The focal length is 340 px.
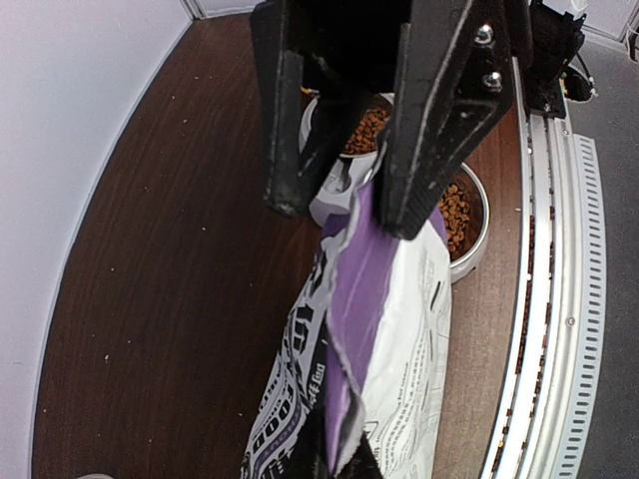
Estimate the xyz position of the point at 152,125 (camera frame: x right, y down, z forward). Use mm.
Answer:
(-330, -235, 545)

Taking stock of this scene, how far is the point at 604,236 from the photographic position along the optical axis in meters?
0.34

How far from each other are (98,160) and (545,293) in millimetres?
773

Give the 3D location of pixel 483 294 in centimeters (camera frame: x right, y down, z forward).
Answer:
(17.9, 5.1, 35.6)

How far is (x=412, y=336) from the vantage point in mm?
134

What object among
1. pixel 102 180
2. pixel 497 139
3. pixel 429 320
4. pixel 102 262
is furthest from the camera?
pixel 102 180

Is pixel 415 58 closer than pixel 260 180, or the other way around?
pixel 415 58

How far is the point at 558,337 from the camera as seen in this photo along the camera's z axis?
32.1 cm

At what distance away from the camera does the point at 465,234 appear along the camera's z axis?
345 millimetres

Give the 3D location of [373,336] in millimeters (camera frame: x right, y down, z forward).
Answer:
(15, 28, 104)

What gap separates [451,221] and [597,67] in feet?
1.57

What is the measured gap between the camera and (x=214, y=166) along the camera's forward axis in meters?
0.48

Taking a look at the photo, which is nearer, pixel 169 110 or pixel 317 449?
pixel 317 449

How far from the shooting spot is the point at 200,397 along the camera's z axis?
1.233 feet

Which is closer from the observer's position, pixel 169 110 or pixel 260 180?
pixel 260 180

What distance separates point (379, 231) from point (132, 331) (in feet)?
1.50

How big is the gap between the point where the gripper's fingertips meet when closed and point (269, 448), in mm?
107

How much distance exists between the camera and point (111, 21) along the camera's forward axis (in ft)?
1.53

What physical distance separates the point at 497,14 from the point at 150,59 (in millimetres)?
776

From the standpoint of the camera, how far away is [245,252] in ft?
1.39

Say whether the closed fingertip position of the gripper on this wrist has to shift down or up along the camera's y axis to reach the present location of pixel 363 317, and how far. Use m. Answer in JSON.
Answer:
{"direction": "up", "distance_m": 0.034}

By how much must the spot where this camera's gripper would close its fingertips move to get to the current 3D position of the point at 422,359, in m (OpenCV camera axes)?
(0.042, -0.003, 0.050)

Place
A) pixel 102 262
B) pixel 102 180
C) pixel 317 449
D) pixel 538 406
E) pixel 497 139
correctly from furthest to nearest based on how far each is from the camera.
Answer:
1. pixel 102 180
2. pixel 102 262
3. pixel 497 139
4. pixel 538 406
5. pixel 317 449

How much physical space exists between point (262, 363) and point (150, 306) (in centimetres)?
18.9

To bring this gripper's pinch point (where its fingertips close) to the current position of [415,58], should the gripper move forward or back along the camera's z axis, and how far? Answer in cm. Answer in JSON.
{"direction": "back", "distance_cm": 1.9}

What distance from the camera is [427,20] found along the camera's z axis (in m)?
0.07
